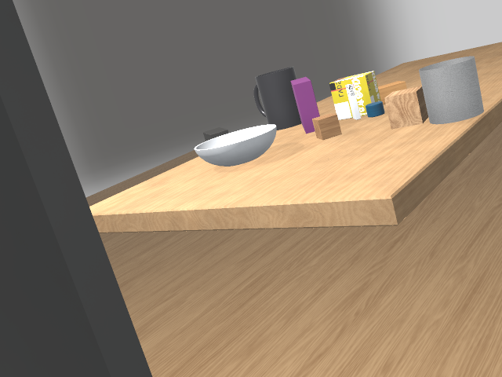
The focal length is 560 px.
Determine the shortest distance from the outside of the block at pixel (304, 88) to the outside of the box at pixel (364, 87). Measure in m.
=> 0.033
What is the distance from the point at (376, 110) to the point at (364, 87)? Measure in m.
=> 0.054
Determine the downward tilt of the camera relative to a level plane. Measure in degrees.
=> 13
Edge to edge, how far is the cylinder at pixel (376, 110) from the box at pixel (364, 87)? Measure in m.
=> 0.005
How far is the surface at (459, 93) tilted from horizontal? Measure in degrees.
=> 90
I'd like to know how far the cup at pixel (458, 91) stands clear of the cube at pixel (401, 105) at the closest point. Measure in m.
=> 0.008
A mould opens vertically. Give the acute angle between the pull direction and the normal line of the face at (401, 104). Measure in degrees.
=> 90
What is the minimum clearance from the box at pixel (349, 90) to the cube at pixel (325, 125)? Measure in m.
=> 0.078
